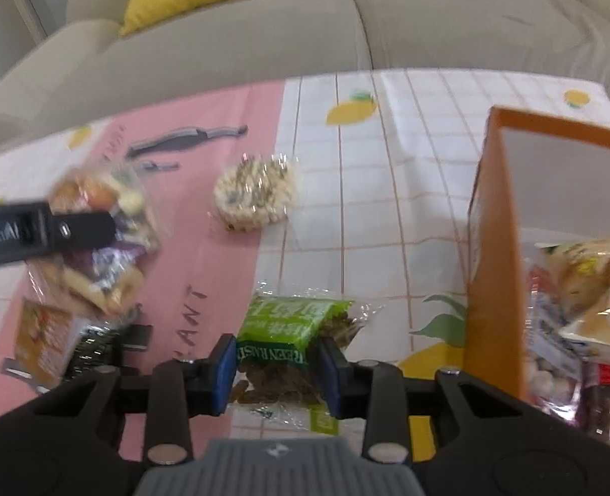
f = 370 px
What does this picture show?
A robot gripper is positioned around a green-labelled snack packet on a patterned tablecloth, with other wrapped snacks nearby, a box of packets on the right and a sofa behind.
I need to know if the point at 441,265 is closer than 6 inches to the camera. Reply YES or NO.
NO
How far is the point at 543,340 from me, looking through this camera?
7.4 inches
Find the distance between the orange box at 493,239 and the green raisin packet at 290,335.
5.1 inches
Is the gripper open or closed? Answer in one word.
Open
